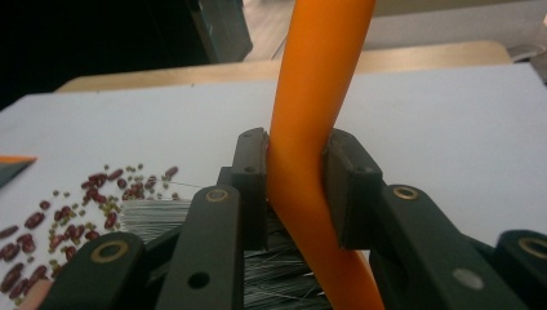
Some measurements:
Measured from the camera, the closer of the spot at pixel [430, 133] and the spot at pixel [195, 149] is the spot at pixel [430, 133].
Along the camera's viewing axis, the spot at pixel [426, 122] is 251 mm out.
The depth of the spot at pixel [454, 125] is 240 mm.
Along the camera's viewing axis, the spot at pixel [390, 74] is 323 mm out.
The spot at pixel [151, 115] has a depth from the camera of 380 mm.
Measured from the camera, the spot at pixel [44, 176] is 330 mm away.
